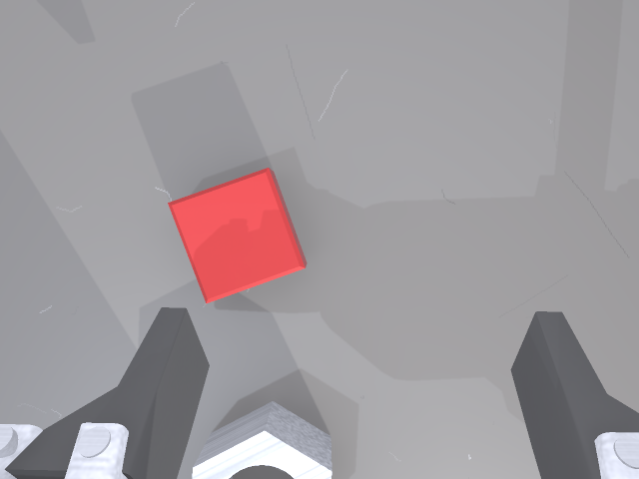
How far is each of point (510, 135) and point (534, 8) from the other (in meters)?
0.040

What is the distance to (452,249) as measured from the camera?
0.143 m

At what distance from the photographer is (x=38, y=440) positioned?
0.244ft

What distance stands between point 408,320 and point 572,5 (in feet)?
0.370

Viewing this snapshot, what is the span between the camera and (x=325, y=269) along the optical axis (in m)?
0.144

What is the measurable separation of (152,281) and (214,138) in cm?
4.9

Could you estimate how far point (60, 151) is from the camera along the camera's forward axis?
0.471 ft

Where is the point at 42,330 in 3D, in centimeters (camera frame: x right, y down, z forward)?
(-8.6, 2.9, 14.7)

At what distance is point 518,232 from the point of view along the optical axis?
14.3 cm

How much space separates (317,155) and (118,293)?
76 mm

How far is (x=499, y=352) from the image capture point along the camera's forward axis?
0.145 metres

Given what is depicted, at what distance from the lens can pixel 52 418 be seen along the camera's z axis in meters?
0.148

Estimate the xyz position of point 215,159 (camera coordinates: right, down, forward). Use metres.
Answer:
(-0.032, -0.025, 0.143)

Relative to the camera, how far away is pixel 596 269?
0.469 feet
